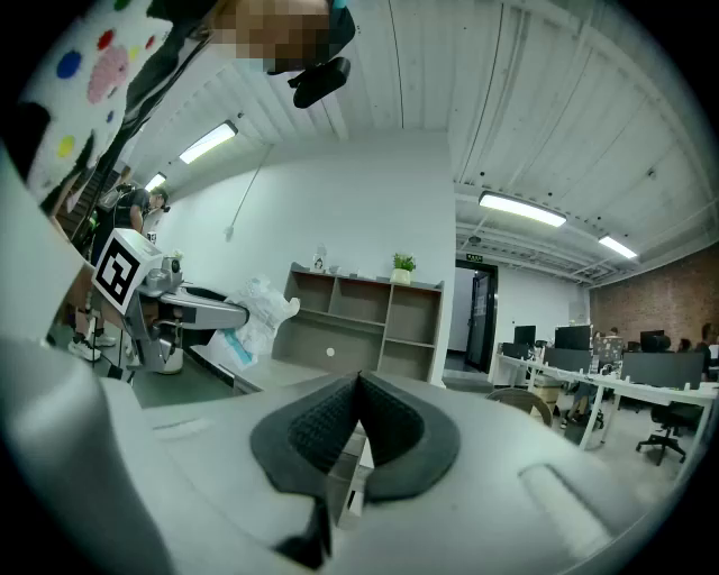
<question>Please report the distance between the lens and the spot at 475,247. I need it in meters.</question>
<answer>2.923 meters.</answer>
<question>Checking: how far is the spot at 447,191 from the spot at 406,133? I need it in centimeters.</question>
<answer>81.2 centimeters.</answer>
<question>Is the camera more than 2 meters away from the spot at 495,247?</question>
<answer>Yes.</answer>
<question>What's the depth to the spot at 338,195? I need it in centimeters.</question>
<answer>119.5 centimeters.</answer>
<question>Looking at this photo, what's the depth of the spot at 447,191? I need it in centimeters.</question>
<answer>103.6 centimeters.</answer>
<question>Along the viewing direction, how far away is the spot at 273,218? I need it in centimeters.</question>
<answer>130.6 centimeters.</answer>
